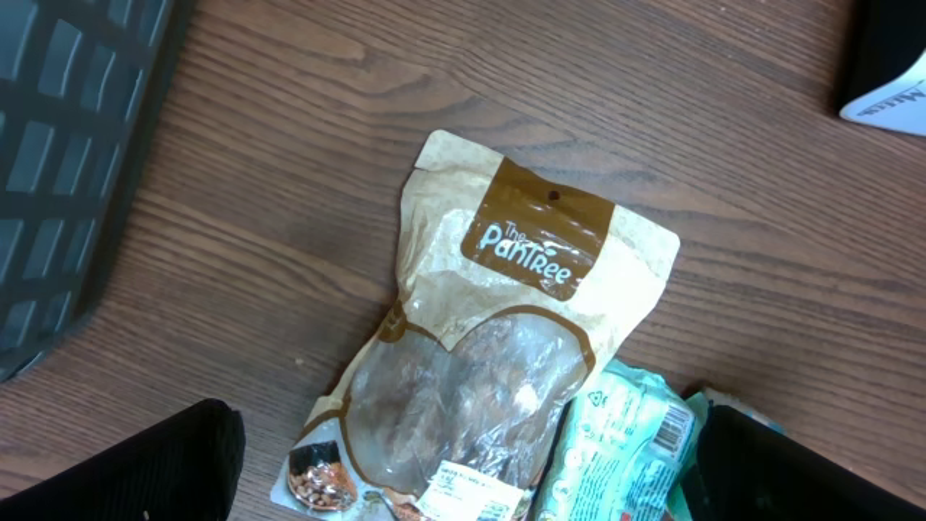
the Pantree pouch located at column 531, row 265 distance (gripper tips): 6 in
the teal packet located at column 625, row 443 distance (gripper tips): 8 in
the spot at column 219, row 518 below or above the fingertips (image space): below
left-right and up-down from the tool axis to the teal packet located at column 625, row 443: 4 in to the right, 6 in down
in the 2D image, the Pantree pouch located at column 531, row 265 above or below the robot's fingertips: above
